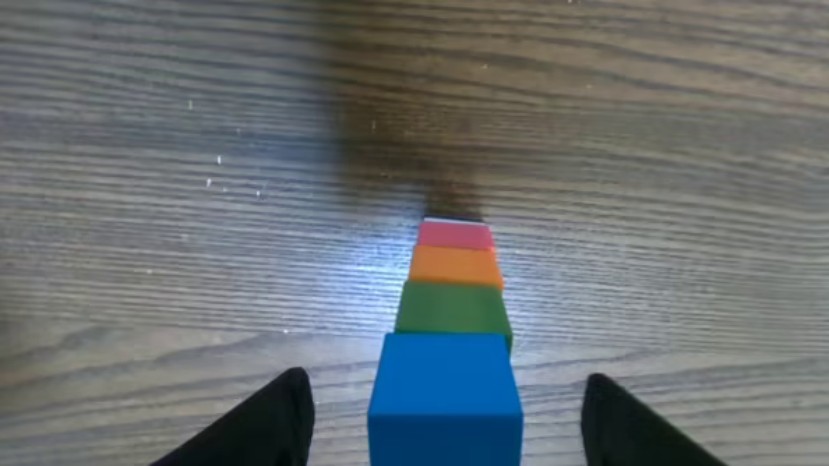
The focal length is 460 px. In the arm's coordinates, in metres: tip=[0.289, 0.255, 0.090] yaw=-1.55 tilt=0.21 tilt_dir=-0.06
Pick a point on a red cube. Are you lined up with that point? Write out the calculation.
Red cube: pixel (457, 233)
Spot straight below the gripper: (445, 396)
Offset right in the image ≈ 0.003 m
Offset up in the image ≈ 0.021 m
Image right, in the arm's axes = (cos(yaw), sin(yaw)) = (cos(-1.55), sin(-1.55)) = (0.021, -1.000)
Image up, in the arm's axes = (-sin(yaw), cos(yaw)) = (1.000, 0.021)
Move = offset right · image right + offset up · image up = 0.003 · (0.021, -1.000) + 0.021 · (1.000, 0.021) = (0.021, -0.003) m
Target = tip + move = (0.289, 0.255) + (0.021, -0.003) = (0.310, 0.252) m
Distance to move = √(0.021² + (-0.003)²) = 0.021 m
Lined up (within 0.02 m)? 0.021 ≥ 0.02, so no
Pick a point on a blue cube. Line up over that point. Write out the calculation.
Blue cube: pixel (445, 427)
Spot straight below the gripper: (445, 396)
Offset right in the image ≈ -0.001 m
Offset up in the image ≈ 0.009 m, after correcting for the viewing angle (in raw pixels, the point is below the landing spot)
Image right, in the arm's axes = (cos(yaw), sin(yaw)) = (cos(-1.55), sin(-1.55)) = (0.021, -1.000)
Image up, in the arm's axes = (-sin(yaw), cos(yaw)) = (1.000, 0.021)
Move = offset right · image right + offset up · image up = -0.001 · (0.021, -1.000) + 0.009 · (1.000, 0.021) = (0.009, 0.001) m
Target = tip + move = (0.289, 0.255) + (0.009, 0.001) = (0.298, 0.256) m
Distance to move = √(0.009² + 0.001²) = 0.009 m
Lined up before moving (within 0.02 m)? 0.009 < 0.02, so yes
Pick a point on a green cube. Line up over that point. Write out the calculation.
Green cube: pixel (452, 307)
Spot straight below the gripper: (445, 396)
Offset right in the image ≈ 0.001 m
Offset up in the image ≈ 0.015 m
Image right, in the arm's axes = (cos(yaw), sin(yaw)) = (cos(-1.55), sin(-1.55)) = (0.021, -1.000)
Image up, in the arm's axes = (-sin(yaw), cos(yaw)) = (1.000, 0.021)
Move = offset right · image right + offset up · image up = 0.001 · (0.021, -1.000) + 0.015 · (1.000, 0.021) = (0.015, -0.001) m
Target = tip + move = (0.289, 0.255) + (0.015, -0.001) = (0.304, 0.254) m
Distance to move = √(0.015² + (-0.001)²) = 0.015 m
Lined up before moving (within 0.02 m)? 0.015 < 0.02, so yes
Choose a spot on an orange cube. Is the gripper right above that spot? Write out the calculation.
Orange cube: pixel (457, 262)
Spot straight below the gripper: (445, 396)
Offset right in the image ≈ 0.003 m
Offset up in the image ≈ 0.019 m
Image right, in the arm's axes = (cos(yaw), sin(yaw)) = (cos(-1.55), sin(-1.55)) = (0.021, -1.000)
Image up, in the arm's axes = (-sin(yaw), cos(yaw)) = (1.000, 0.021)
Move = offset right · image right + offset up · image up = 0.003 · (0.021, -1.000) + 0.019 · (1.000, 0.021) = (0.019, -0.003) m
Target = tip + move = (0.289, 0.255) + (0.019, -0.003) = (0.308, 0.252) m
Distance to move = √(0.019² + (-0.003)²) = 0.019 m
Lined up (within 0.02 m)? 0.019 < 0.02, so yes
